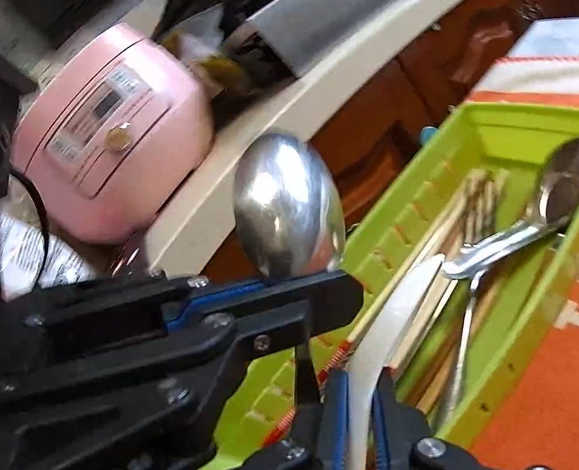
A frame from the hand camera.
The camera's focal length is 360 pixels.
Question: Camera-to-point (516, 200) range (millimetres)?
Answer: Somewhere near 193 mm.

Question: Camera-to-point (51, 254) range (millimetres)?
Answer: Somewhere near 300 mm.

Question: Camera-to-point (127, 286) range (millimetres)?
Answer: Somewhere near 123 mm.

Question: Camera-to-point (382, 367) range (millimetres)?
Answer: Somewhere near 108 mm.

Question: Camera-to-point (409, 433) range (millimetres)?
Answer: Somewhere near 78 mm.

